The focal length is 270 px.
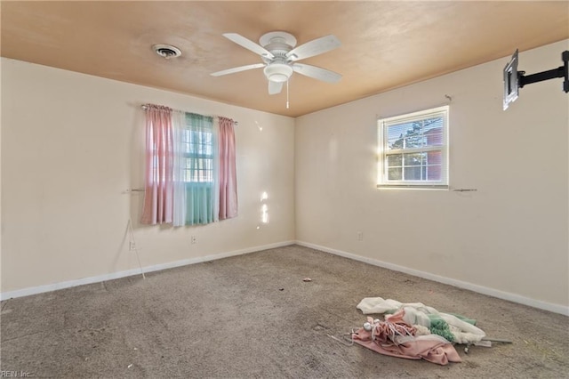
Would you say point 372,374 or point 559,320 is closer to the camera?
point 372,374

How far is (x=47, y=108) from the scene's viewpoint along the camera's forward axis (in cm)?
312

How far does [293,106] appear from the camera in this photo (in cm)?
468

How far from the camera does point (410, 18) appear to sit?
216 centimetres

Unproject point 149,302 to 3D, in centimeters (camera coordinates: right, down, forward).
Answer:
(-140, 118, 281)

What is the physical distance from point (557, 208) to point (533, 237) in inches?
13.3

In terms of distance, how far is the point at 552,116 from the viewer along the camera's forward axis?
2584mm

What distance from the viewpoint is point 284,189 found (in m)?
5.41

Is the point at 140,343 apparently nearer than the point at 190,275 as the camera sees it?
Yes

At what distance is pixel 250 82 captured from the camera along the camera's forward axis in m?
3.52

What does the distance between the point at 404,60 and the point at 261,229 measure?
3485 mm

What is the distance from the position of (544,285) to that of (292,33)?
11.0ft

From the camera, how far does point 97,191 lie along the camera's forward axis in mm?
3438

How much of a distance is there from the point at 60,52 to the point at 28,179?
56.2 inches

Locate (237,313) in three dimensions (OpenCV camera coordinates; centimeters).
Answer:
(-45, 118, 258)

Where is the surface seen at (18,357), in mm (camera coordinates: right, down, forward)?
(-1889, 1189, 1922)

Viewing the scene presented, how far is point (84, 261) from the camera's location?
3344 millimetres

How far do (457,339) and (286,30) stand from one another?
9.31 feet

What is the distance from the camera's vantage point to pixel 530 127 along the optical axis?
271cm

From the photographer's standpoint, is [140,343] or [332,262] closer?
[140,343]

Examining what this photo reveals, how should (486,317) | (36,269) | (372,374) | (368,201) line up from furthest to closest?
(368,201)
(36,269)
(486,317)
(372,374)

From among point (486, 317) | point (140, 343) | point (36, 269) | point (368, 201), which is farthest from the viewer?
point (368, 201)

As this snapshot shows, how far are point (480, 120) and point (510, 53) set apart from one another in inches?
26.8
